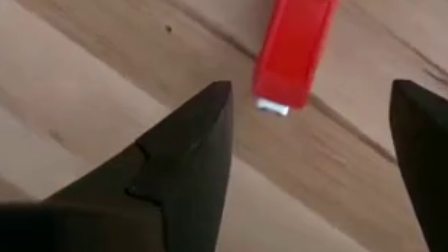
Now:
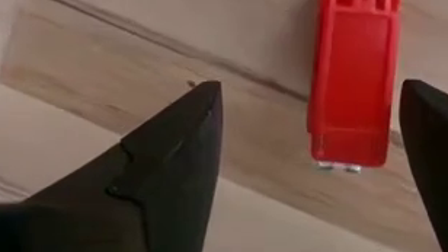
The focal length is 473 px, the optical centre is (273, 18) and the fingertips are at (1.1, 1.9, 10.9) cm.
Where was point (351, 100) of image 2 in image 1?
[288, 59]
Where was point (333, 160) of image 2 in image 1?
[265, 104]
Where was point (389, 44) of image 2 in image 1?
[324, 22]
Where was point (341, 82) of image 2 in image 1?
[282, 44]
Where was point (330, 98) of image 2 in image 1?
[273, 55]
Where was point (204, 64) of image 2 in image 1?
[181, 14]
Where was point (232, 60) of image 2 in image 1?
[202, 13]
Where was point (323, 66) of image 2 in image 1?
[273, 29]
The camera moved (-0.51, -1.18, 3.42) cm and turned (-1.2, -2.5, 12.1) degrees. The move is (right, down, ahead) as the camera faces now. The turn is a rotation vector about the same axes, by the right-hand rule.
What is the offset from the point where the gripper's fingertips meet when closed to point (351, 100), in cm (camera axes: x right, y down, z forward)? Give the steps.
Match in image 1: (288, 59)
Lens distortion: small
Without the rotation = (288, 59) rotated by (1.2, 2.5, -12.1) degrees = (316, 43)
Parallax in y = 43 - 100 = -57 px
Pixels from centre = 43 - 18 = 25 px
Depth = (focal length * move down - pixels from centre * move ahead) / parallax = (473 * (-1.18) - 25 * 3.42) / (-57) = (-558.14 - 85.5) / (-57) = -643.64 / (-57) = 11.3 cm
Right of the camera = (x - centre x) * depth / focal length = (351 - 273) * 11.3 / 473 = 1.9 cm
Down from the camera = (y - centre y) * depth / focal length = (100 - 18) * 11.3 / 473 = 2.0 cm
From the fingertips = (right, down, depth) - fingertips = (1.9, 2.0, 11.3) - (1.1, 1.9, 10.9) = (0.8, 0.1, 0.4) cm
Would closing now pinch that exact spot? yes
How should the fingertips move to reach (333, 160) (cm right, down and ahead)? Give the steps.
Match in image 1: (265, 104)
Lens distortion: small
Without the rotation = (265, 104) rotated by (1.2, 2.5, -12.1) degrees = (303, 92)
Parallax in y = 92 - 160 = -68 px
Pixels from centre = 92 - 18 = 74 px
Depth = (focal length * move down - pixels from centre * move ahead) / parallax = (473 * (-1.18) - 74 * 3.42) / (-68) = (-558.14 - 253.08) / (-68) = -811.22 / (-68) = 11.9 cm
Right of the camera = (x - centre x) * depth / focal length = (333 - 273) * 11.9 / 473 = 1.5 cm
Down from the camera = (y - centre y) * depth / focal length = (160 - 18) * 11.9 / 473 = 3.6 cm
From the fingertips = (right, down, depth) - fingertips = (1.5, 3.6, 11.9) - (1.1, 1.9, 10.9) = (0.4, 1.7, 1.0) cm
Would closing now pinch that exact spot? no
